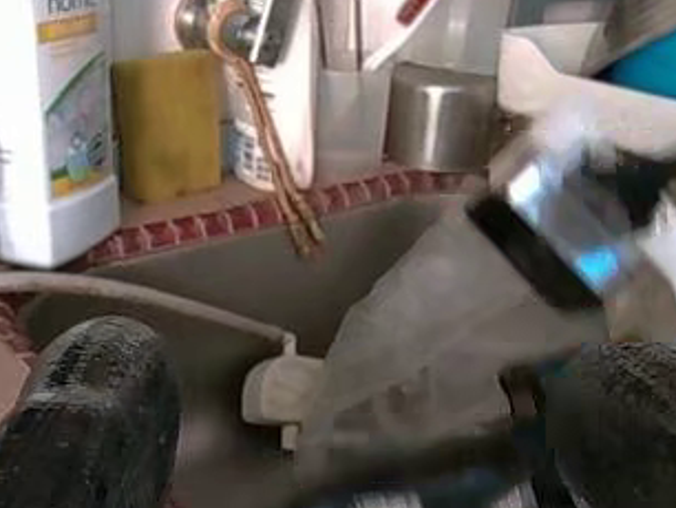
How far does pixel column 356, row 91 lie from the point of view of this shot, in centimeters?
about 63.2 cm
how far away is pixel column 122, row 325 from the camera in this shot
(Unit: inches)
about 3.9 in
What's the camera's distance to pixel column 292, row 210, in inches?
about 23.7 in
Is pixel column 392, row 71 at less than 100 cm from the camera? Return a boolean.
true
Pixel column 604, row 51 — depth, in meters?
about 0.695 m
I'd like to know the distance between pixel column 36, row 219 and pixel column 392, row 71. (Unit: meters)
about 0.315 m
